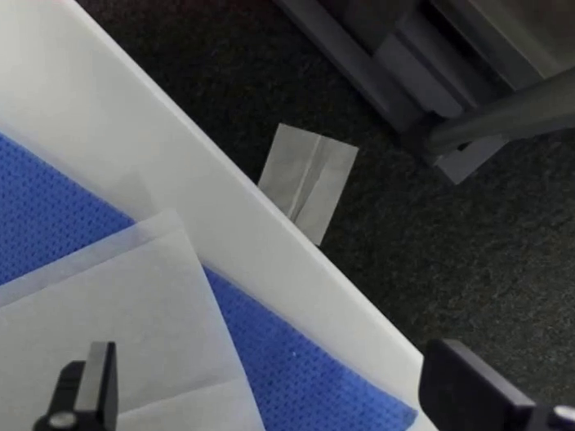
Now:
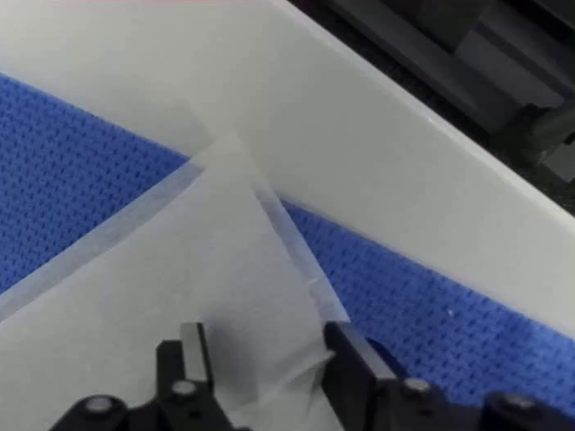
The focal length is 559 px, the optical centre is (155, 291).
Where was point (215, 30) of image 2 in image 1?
[160, 123]
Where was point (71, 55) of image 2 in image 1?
[47, 117]
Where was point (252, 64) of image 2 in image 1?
[185, 154]
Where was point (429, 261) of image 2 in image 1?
[286, 314]
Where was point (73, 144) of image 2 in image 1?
[43, 191]
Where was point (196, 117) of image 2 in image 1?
[139, 185]
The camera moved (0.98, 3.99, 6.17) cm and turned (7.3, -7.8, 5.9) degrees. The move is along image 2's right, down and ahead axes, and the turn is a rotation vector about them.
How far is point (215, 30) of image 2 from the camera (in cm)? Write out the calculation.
In image 1: (160, 123)
Lens distortion: small
Corrected for the turn = (160, 123) rotated by (-7.3, 7.8, -5.9) degrees = (222, 194)
Disparity in y = 194 - 30 = 164 px
Pixels from centre = 194 - 291 = -97 px
Depth = (focal length * move down - pixels from centre * move ahead) / disparity = (559 * 3.99 - (-97) * 6.17) / 164 = (2230.41 - (-598.49)) / 164 = 2828.9 / 164 = 17.2 cm
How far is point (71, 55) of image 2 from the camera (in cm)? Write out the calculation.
In image 1: (47, 117)
Lens distortion: small
Corrected for the turn = (47, 117) rotated by (-7.3, 7.8, -5.9) degrees = (114, 202)
Disparity in y = 202 - 55 = 147 px
Pixels from centre = 202 - 291 = -89 px
Depth = (focal length * move down - pixels from centre * move ahead) / disparity = (559 * 3.99 - (-89) * 6.17) / 147 = (2230.41 - (-549.13)) / 147 = 2779.54 / 147 = 18.9 cm
